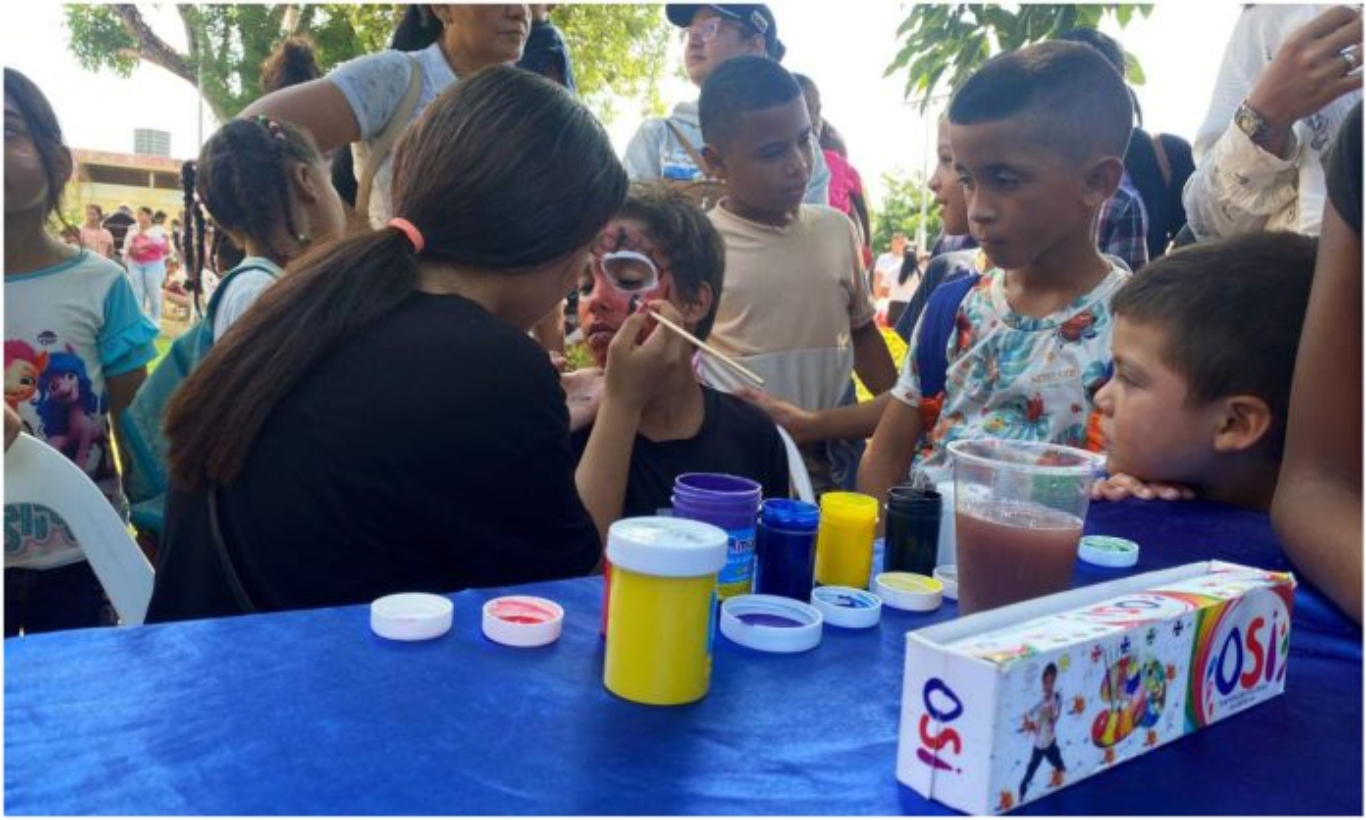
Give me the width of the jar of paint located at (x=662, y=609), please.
0.042 meters

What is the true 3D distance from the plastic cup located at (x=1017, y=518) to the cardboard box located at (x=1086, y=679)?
0.151 meters

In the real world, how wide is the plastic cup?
0.082 meters

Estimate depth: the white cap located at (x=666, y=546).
0.547 meters

